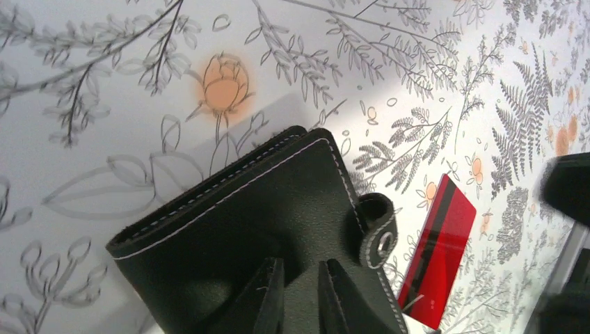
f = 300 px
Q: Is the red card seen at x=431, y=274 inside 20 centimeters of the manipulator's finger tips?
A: Yes.
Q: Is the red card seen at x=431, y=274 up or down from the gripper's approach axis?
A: down
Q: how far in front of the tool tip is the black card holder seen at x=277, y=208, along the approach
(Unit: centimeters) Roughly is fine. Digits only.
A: 1
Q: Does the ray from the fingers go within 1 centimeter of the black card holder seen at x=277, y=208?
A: No.
